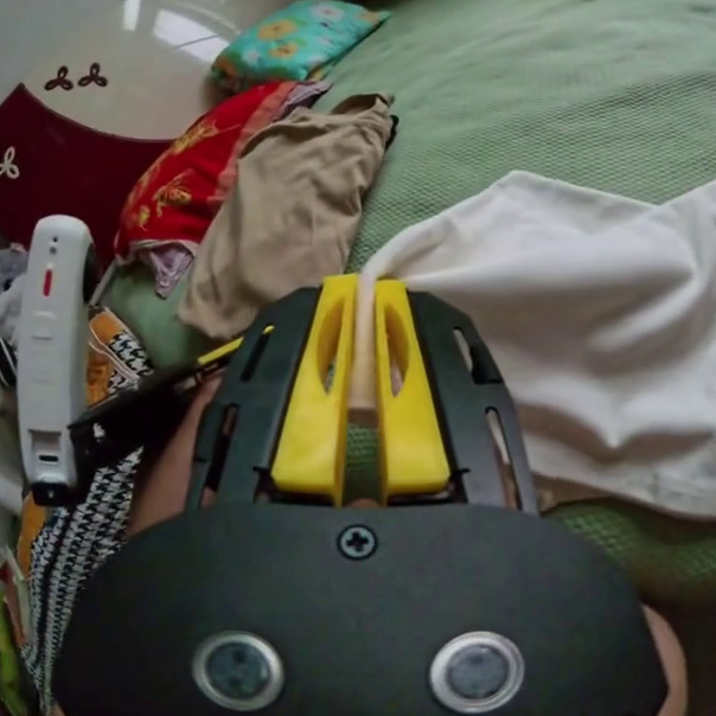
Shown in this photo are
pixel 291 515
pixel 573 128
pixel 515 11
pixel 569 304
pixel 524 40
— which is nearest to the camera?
pixel 291 515

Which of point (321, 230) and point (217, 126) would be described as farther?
point (217, 126)

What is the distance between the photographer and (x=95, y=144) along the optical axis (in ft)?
1.922

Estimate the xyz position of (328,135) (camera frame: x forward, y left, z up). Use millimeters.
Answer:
(362, 40, 282)

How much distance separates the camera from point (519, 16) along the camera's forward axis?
38.7 cm

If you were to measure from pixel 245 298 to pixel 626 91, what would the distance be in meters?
0.515

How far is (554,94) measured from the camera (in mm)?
277

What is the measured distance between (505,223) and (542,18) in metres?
0.578

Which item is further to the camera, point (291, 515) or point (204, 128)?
point (204, 128)

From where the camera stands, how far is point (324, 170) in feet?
1.140

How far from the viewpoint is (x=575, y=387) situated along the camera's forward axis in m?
0.200

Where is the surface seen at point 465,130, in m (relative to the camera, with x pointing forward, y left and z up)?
(0.329, -0.133, 0.272)

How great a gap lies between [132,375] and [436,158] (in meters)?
0.624

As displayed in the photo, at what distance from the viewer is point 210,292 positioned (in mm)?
380

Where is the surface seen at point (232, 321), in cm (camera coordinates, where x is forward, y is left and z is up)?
(36.1, 14.2, 3.7)

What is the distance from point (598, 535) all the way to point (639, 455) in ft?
0.184

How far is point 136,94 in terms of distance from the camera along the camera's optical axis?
0.609 metres

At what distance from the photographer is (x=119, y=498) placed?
0.547m

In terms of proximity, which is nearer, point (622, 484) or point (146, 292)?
point (622, 484)

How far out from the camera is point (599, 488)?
172mm

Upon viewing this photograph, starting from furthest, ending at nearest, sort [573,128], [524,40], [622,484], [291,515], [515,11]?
1. [515,11]
2. [524,40]
3. [573,128]
4. [622,484]
5. [291,515]

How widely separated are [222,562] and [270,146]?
0.491m

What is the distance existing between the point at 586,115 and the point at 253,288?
0.424 meters
